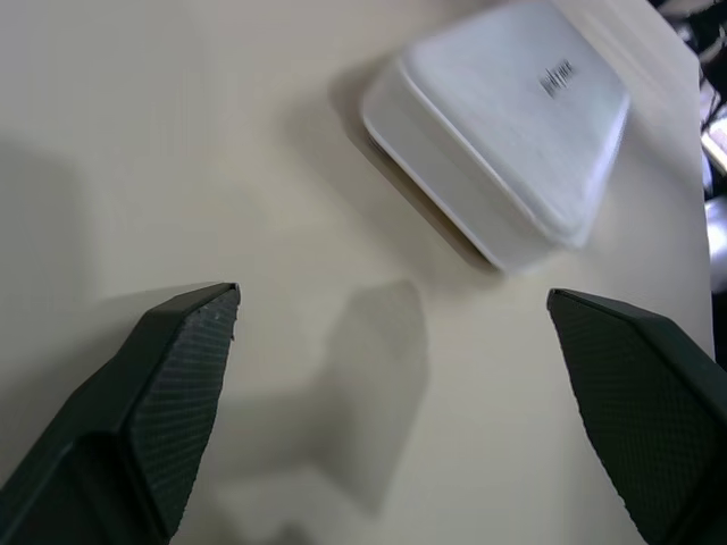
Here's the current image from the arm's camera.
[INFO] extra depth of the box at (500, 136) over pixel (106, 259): 3.8 centimeters
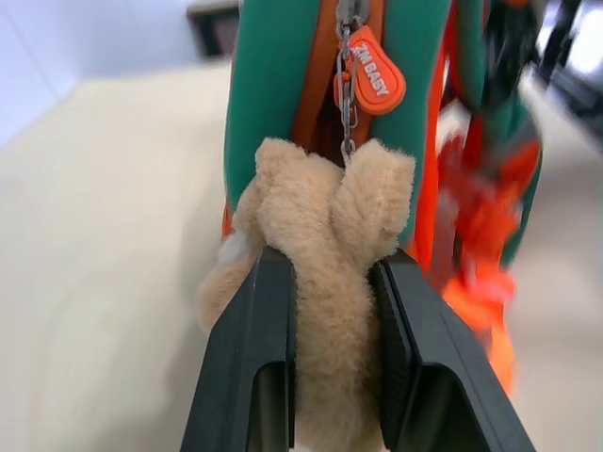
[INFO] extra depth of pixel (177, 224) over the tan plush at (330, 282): 27.1 centimeters
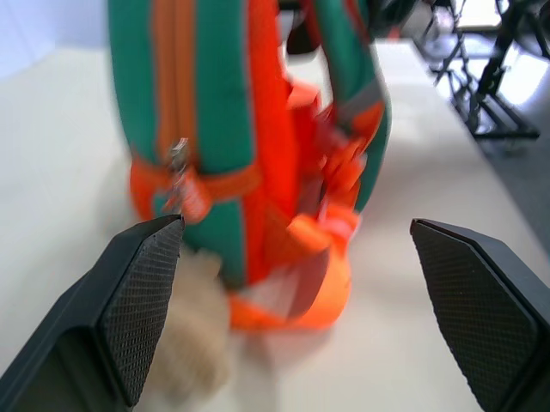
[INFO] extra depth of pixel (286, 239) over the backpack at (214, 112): 4.3 centimeters
